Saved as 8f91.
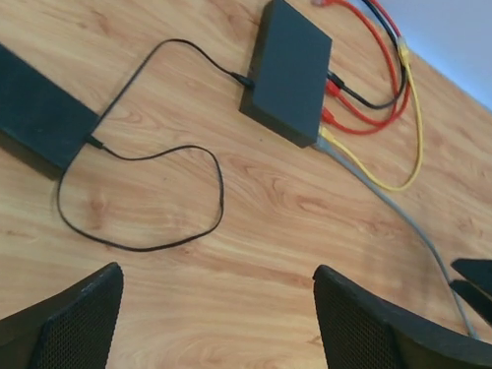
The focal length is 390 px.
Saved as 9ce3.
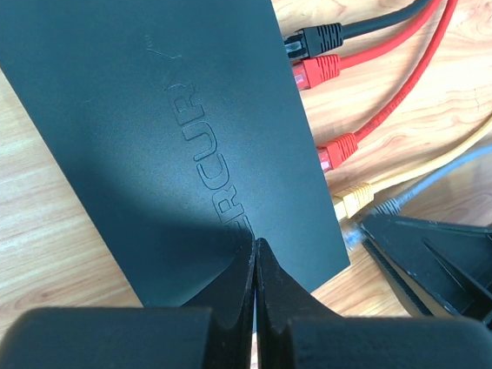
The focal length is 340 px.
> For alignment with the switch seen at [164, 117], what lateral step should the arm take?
3.3cm left
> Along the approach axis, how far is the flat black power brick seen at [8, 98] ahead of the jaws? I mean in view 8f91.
~17.0cm
